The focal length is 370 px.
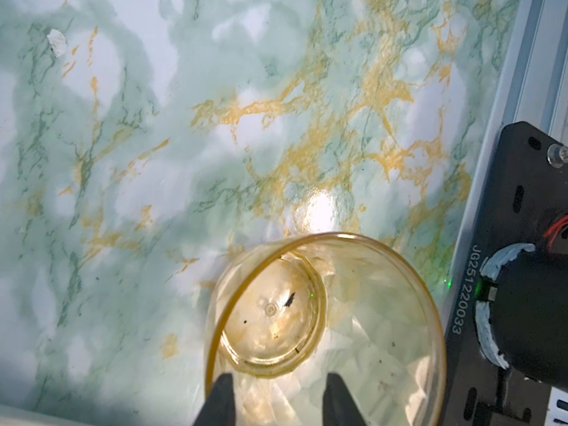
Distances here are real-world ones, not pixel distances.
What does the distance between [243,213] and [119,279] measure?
6.1 centimetres

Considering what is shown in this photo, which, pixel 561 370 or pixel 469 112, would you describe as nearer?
pixel 561 370

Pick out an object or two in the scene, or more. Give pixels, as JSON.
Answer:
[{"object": "amber glass", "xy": [355, 332]}]

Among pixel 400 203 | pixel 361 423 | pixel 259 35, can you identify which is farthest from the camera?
pixel 400 203

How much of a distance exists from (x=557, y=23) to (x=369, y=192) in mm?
183

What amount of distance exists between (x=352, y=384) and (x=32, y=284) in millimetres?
132

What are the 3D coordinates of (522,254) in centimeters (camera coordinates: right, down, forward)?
(12.7, 2.0, 20.5)

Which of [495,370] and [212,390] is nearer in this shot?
[212,390]

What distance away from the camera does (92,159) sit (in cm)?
15.8

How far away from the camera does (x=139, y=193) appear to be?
16.5 centimetres

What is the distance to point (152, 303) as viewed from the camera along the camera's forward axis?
0.547 feet

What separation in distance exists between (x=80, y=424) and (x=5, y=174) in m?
0.100

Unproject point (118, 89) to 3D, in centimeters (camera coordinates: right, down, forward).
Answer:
(-7.4, -5.2, 16.2)

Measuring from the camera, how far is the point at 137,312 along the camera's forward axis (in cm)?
16.5

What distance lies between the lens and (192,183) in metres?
0.172

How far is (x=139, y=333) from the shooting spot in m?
0.165

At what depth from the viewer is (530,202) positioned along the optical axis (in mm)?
222

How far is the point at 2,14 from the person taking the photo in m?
0.147
